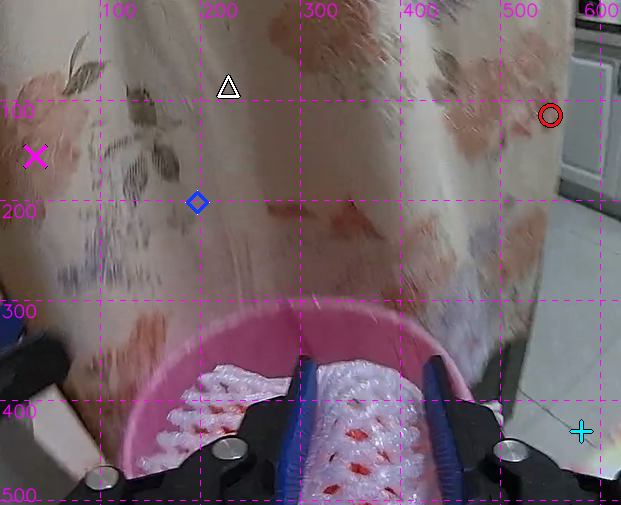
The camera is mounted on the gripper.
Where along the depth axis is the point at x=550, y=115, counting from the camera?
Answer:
44.8 cm
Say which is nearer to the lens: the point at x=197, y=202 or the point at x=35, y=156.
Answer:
the point at x=35, y=156
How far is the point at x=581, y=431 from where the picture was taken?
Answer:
80.8 cm
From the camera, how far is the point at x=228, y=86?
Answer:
29.2 cm
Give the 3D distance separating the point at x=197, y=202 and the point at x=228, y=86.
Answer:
9.0 cm
